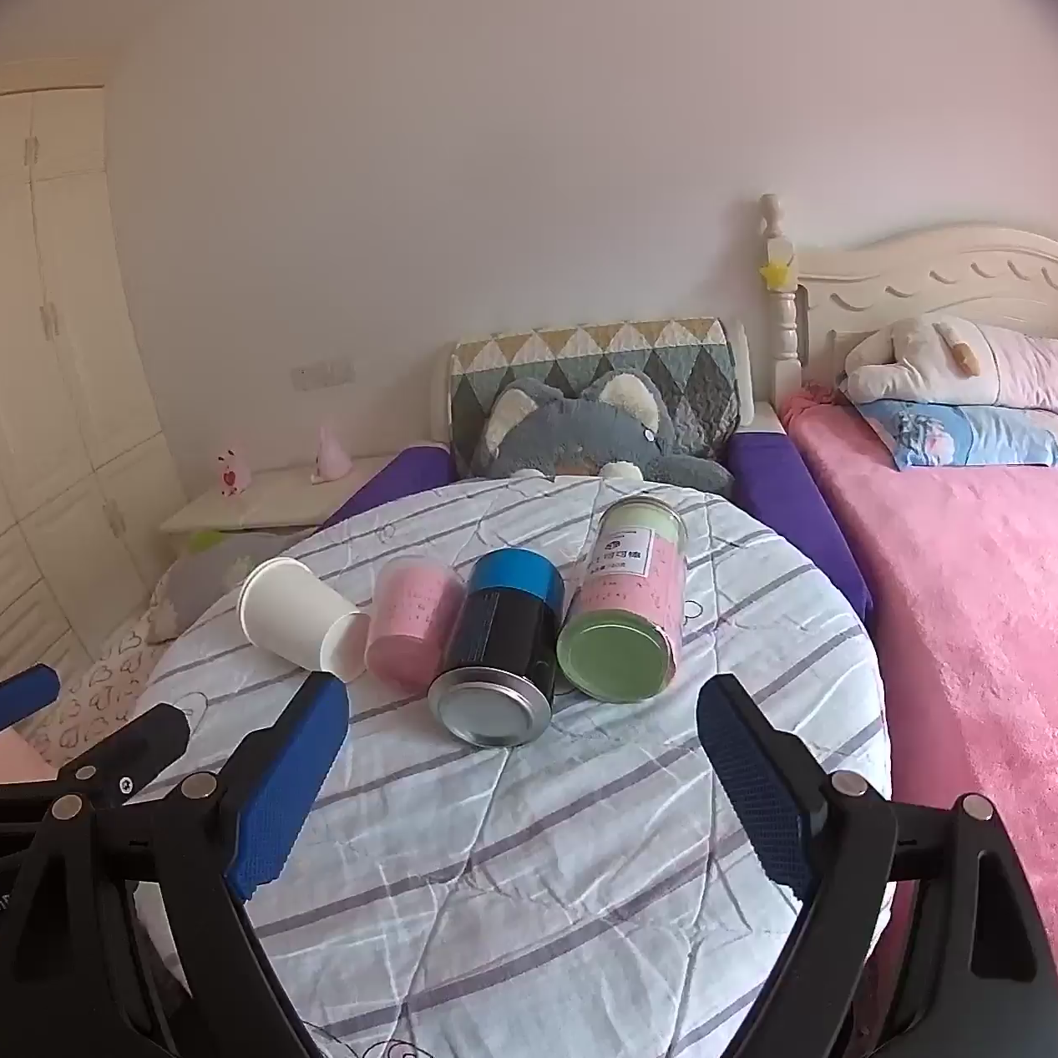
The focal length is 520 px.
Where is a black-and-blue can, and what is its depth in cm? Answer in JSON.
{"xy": [489, 694], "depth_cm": 24.3}
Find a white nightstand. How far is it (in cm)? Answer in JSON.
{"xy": [280, 498], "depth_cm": 143.8}
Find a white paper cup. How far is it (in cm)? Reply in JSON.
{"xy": [290, 615], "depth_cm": 32.4}
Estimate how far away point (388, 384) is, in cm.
143.4
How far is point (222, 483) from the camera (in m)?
1.576
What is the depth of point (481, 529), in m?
0.496
